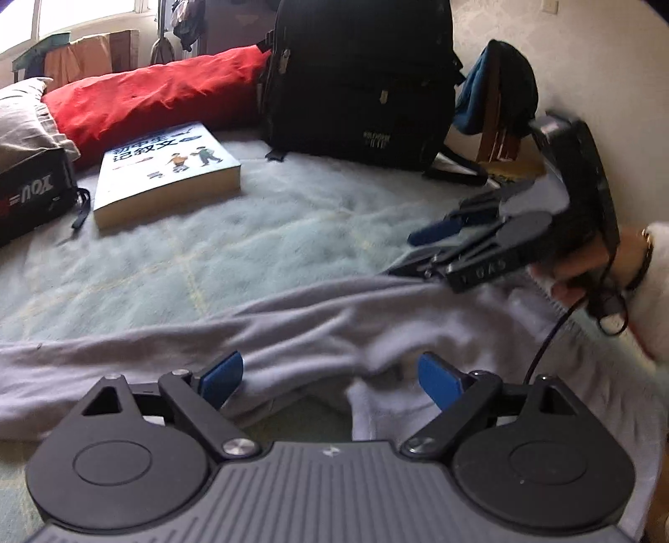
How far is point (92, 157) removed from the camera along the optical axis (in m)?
0.400

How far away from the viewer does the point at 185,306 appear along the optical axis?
0.666ft

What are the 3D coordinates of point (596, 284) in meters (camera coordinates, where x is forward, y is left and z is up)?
(0.176, -0.204, -0.001)

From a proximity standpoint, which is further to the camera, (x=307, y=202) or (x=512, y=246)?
(x=307, y=202)

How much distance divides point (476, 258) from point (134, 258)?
0.275m

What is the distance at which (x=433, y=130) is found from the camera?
47.0 cm

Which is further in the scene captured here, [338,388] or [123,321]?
[123,321]

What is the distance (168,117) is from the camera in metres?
0.462

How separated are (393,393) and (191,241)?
0.706 feet

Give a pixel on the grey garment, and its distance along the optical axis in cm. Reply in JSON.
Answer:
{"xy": [209, 334], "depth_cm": 16.9}

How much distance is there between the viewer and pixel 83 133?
0.386 meters

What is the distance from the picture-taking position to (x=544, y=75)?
934 mm

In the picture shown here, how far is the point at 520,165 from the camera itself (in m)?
0.995

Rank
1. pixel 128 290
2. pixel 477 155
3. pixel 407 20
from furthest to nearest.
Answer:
pixel 477 155, pixel 407 20, pixel 128 290

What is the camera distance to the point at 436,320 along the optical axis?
19.9 cm

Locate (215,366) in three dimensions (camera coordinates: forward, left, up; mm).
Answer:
(114, 46, -33)

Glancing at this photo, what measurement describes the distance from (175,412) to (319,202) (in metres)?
0.285

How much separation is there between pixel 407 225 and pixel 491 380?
256 mm
